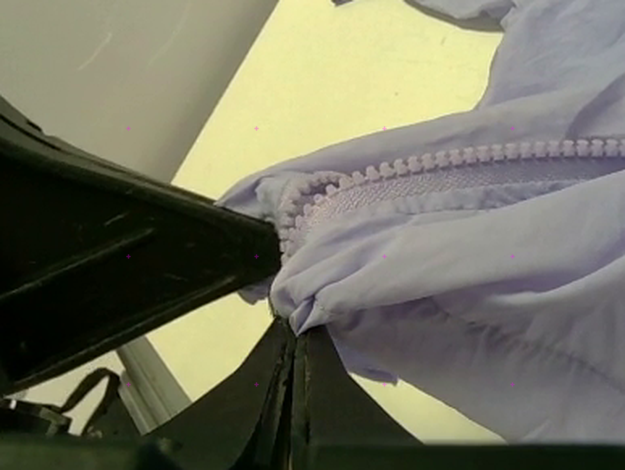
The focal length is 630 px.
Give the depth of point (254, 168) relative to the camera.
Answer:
24.1 inches
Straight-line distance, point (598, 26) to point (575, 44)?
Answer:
0.6 inches
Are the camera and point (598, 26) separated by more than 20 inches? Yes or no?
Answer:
no
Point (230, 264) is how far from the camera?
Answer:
7.0 inches
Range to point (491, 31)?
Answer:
17.6 inches
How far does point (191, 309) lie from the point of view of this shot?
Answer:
7.0 inches
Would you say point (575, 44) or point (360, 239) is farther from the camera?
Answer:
point (575, 44)
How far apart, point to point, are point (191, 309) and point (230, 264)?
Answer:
0.7 inches
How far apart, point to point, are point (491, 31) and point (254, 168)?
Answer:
10.2 inches
